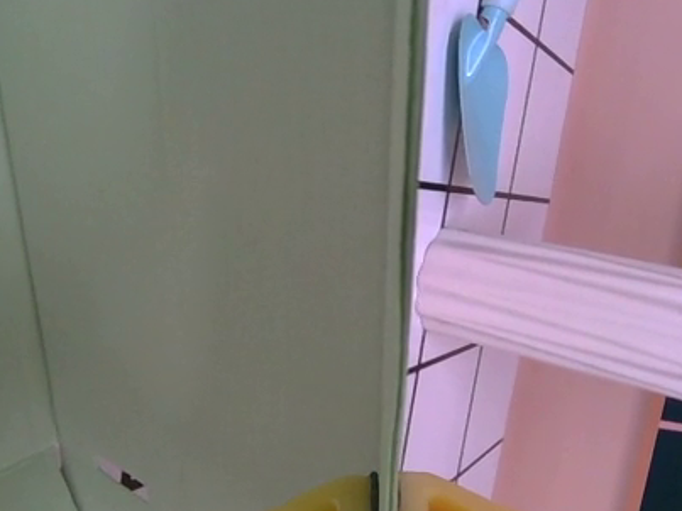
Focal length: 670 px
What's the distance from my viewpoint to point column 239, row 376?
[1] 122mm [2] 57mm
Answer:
[1] 122mm
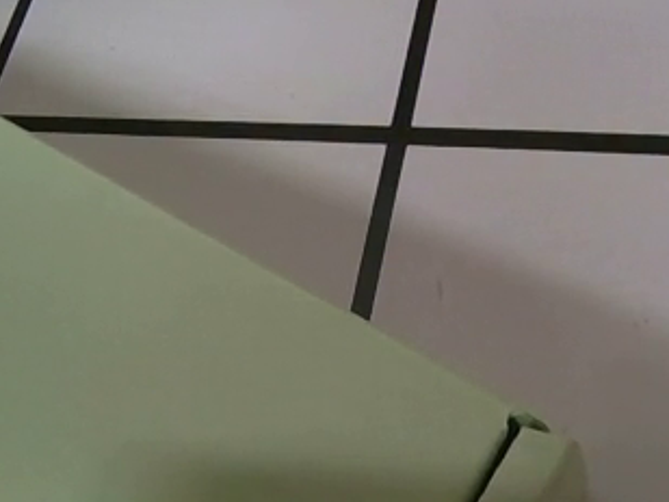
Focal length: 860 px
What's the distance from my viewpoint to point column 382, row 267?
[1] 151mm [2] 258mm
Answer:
[1] 151mm
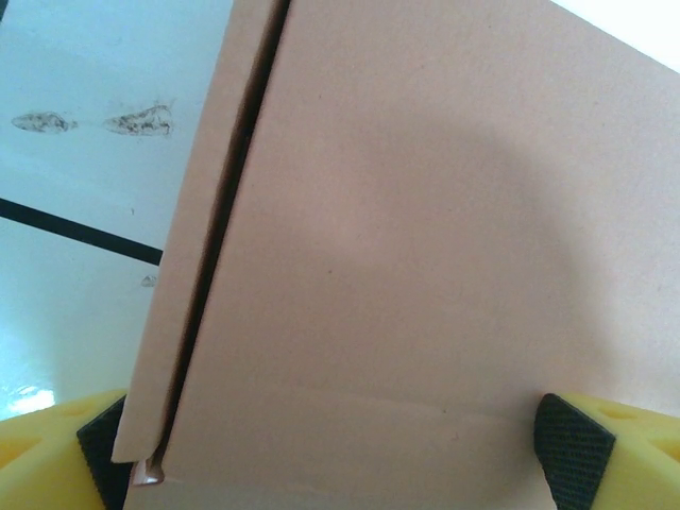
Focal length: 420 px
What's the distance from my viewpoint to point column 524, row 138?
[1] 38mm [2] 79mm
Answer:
[2] 79mm
